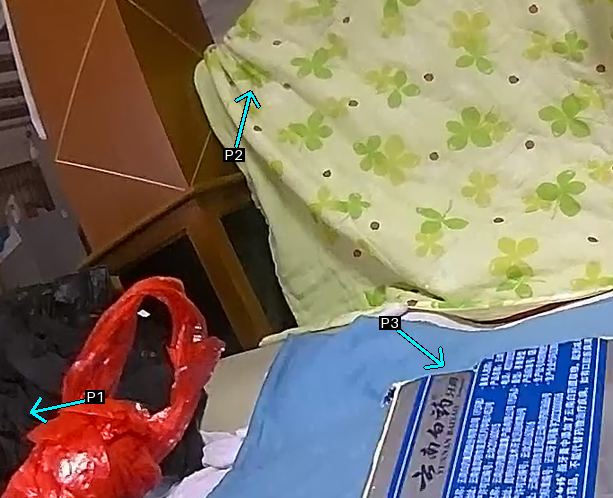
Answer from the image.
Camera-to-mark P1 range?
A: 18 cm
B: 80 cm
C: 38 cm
B: 80 cm
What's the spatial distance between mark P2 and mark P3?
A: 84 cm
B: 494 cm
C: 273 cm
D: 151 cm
A: 84 cm
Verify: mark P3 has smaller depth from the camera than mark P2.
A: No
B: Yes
B: Yes
